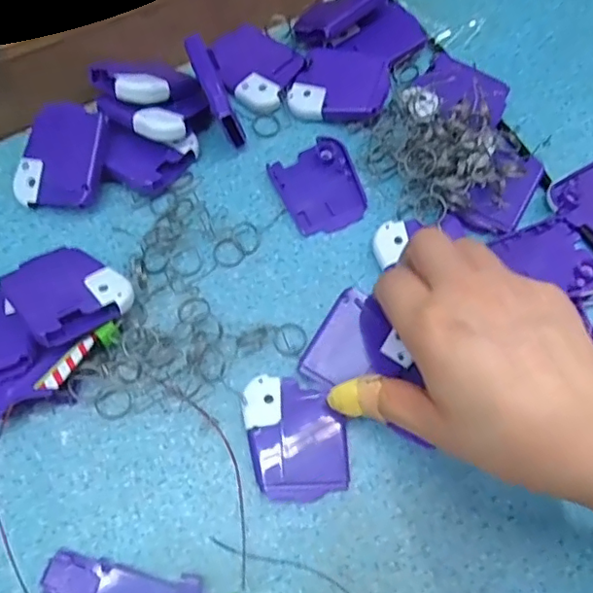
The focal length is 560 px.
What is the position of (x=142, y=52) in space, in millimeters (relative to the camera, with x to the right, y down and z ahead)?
(-100, -159, 362)

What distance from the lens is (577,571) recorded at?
0.267 metres

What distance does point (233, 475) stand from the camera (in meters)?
0.280

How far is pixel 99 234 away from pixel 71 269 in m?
0.041

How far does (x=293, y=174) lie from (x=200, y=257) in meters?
0.081

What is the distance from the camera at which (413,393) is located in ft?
0.834

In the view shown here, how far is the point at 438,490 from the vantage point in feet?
0.922

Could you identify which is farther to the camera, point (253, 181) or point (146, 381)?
point (253, 181)

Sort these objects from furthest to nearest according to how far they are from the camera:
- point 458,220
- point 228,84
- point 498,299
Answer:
point 228,84 > point 458,220 > point 498,299

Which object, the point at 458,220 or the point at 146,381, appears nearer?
the point at 146,381

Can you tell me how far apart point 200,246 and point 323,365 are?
0.103m

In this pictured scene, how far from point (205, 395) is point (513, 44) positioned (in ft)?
1.088

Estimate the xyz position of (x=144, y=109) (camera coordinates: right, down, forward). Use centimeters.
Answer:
(-9.0, -11.1, 33.1)

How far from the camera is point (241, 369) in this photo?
0.985 feet

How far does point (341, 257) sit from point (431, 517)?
0.150 m

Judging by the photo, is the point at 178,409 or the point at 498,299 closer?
the point at 498,299

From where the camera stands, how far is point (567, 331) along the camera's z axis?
0.231 m

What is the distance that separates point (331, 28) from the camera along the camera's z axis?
367mm

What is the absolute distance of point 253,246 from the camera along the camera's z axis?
0.333m

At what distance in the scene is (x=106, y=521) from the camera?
270 mm

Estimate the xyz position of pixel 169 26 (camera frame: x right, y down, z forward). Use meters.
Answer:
(-0.082, -0.174, 0.358)

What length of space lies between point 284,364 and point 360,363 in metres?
0.042

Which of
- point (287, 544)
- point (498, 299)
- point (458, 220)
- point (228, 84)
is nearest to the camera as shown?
point (498, 299)
